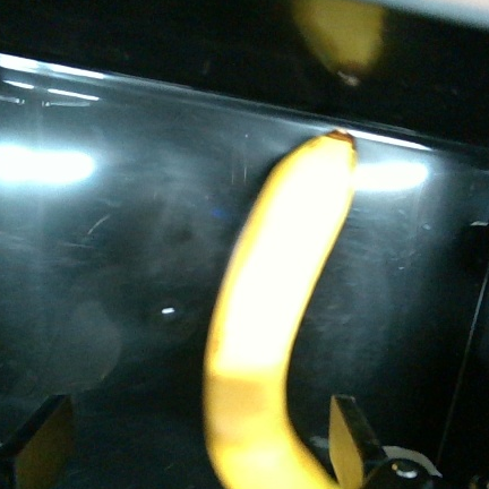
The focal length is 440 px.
### How far should the end effector advance along its axis to be level with the banana at [268, 472]? [centimetres] Format: JSON
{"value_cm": 1.8}

### In image terms, is the banana at [268, 472] left of the end effector? Format: JSON
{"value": false}

